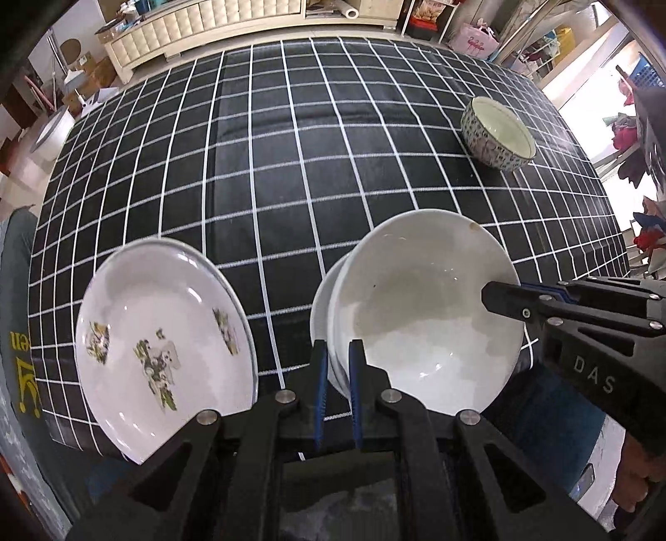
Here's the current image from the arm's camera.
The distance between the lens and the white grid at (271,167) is 226 mm.
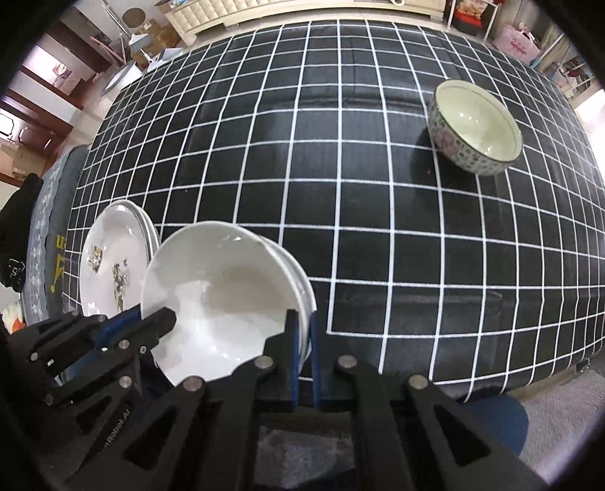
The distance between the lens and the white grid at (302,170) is 205 mm.
